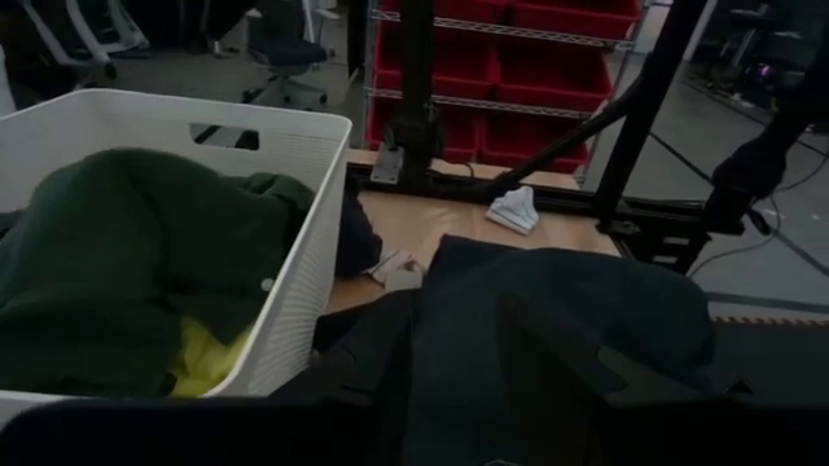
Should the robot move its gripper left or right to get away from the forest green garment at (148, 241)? right
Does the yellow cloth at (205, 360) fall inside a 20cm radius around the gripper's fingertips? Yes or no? No.
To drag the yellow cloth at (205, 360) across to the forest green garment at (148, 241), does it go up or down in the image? up
